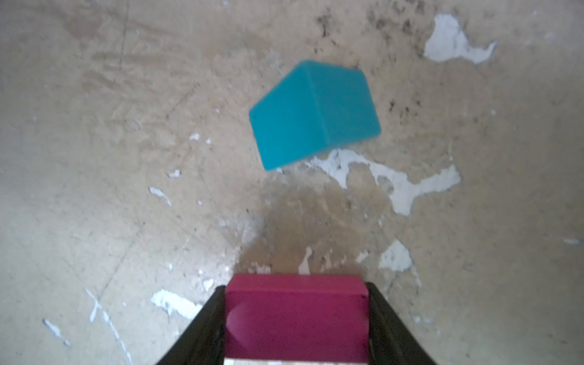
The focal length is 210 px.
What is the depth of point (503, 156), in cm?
9.5
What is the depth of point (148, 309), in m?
0.105
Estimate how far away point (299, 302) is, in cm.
7.8
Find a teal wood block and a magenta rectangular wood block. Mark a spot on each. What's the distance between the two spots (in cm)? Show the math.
Teal wood block: at (315, 114), depth ≈ 7.2 cm
Magenta rectangular wood block: at (293, 317), depth ≈ 7.8 cm
Gap across the image ≈ 7.0 cm
Depth gap = 7.8 - 7.2 = 0.6 cm
Straight-line distance = √(gap across the image² + depth gap²) = √(7.0² + 0.6²) = 7.0 cm
